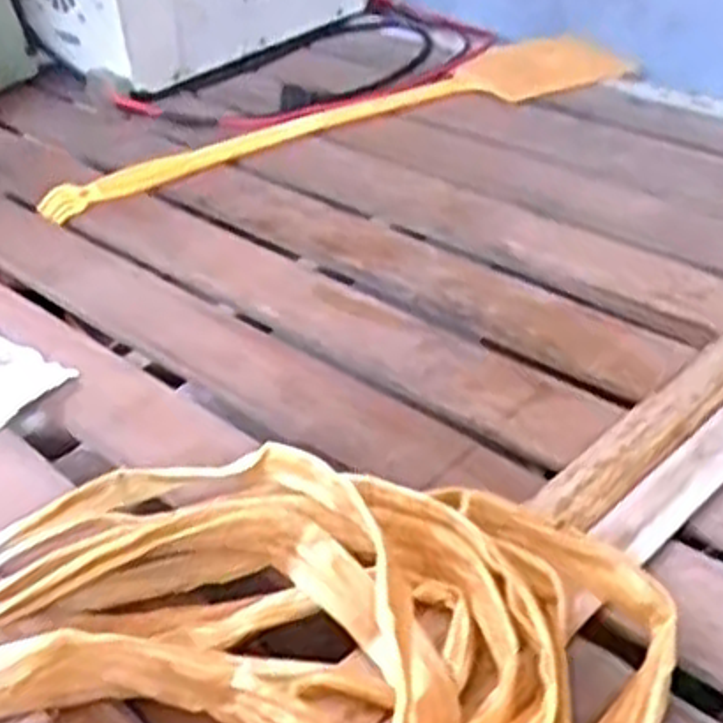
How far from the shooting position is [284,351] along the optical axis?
66.2 centimetres

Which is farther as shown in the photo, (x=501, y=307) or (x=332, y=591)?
(x=501, y=307)

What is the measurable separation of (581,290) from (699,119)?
0.270m

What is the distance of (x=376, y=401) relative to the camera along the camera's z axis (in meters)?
0.608

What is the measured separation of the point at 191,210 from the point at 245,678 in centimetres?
45.2

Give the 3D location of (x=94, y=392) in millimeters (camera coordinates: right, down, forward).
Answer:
(-157, 18, 650)

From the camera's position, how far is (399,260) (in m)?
0.751

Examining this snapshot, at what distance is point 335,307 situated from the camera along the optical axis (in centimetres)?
72.3

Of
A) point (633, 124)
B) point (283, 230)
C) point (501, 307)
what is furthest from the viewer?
point (633, 124)

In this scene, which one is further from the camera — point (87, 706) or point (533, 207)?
point (533, 207)

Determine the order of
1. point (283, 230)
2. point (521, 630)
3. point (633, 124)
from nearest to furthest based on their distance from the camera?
point (521, 630) < point (283, 230) < point (633, 124)

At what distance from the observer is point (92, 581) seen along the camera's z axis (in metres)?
0.507

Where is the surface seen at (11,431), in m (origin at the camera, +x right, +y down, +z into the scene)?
(-0.199, 0.040, 0.629)

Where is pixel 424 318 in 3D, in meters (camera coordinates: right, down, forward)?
(0.039, -0.027, 0.694)

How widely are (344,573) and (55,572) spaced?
13.1 cm

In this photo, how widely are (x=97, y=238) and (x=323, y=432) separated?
30.7 centimetres

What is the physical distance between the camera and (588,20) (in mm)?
1055

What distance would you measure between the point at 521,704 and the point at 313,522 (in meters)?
0.140

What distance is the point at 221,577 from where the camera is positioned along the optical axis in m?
0.527

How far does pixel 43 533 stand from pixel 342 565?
0.144 meters

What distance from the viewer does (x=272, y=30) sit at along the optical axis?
3.484 feet

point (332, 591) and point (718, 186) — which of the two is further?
point (718, 186)

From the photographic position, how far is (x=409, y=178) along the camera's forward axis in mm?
855
